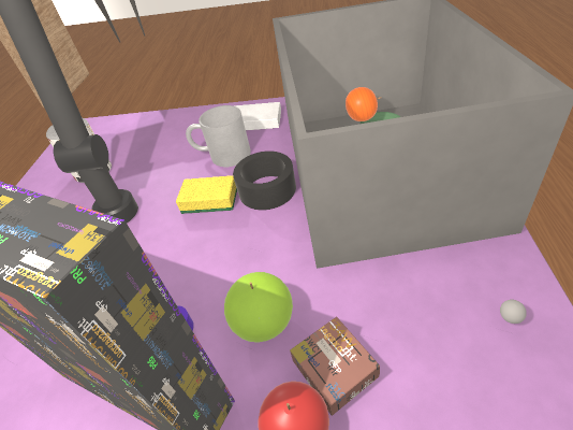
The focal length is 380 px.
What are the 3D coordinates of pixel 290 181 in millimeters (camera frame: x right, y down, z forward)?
(7, -58, 644)

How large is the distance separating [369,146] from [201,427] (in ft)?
1.080

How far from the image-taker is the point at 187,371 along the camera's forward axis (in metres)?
0.338

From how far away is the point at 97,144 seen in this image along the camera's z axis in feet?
1.958

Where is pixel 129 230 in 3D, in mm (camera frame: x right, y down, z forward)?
(-97, 9, 243)

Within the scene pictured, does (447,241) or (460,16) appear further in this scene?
(460,16)

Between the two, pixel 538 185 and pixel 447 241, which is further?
pixel 447 241

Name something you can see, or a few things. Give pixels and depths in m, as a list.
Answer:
- mug [223,138]: 0.709 m
- ball [513,311]: 0.436 m
- box [88,306]: 0.229 m
- sponge [207,195]: 0.656 m

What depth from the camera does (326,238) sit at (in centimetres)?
50.9

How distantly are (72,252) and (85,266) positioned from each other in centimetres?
1.2

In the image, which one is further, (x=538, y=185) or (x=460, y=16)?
(x=460, y=16)

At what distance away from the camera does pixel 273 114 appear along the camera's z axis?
0.831 meters

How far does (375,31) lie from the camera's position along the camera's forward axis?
2.314 ft

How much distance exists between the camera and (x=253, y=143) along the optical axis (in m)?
0.802

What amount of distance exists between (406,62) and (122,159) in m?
0.620

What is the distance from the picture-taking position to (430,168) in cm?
44.1

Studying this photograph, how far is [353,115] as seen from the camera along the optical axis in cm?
72.1

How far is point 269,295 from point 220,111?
0.442 meters
